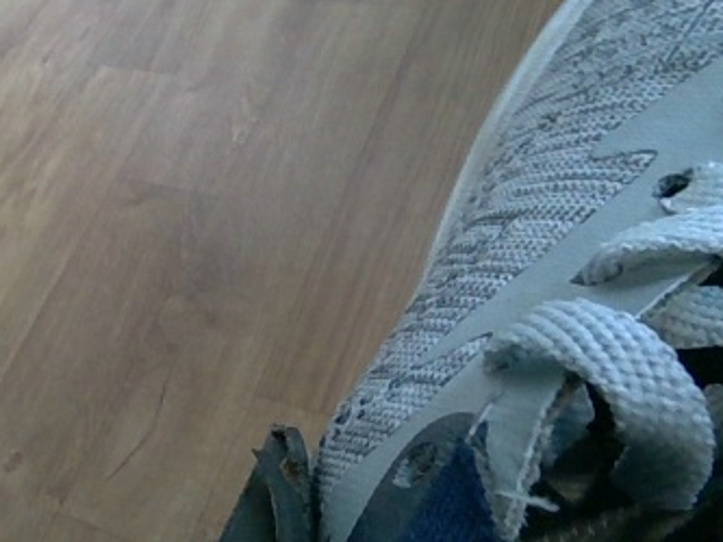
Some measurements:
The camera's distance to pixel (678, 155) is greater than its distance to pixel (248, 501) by 2.4cm.
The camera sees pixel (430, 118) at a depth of 70.5cm.
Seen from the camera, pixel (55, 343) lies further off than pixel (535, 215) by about 56.9cm.
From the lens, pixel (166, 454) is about 60.5cm away.
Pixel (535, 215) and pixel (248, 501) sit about 5.0cm from each other.
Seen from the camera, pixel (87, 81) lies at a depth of 82.4cm.
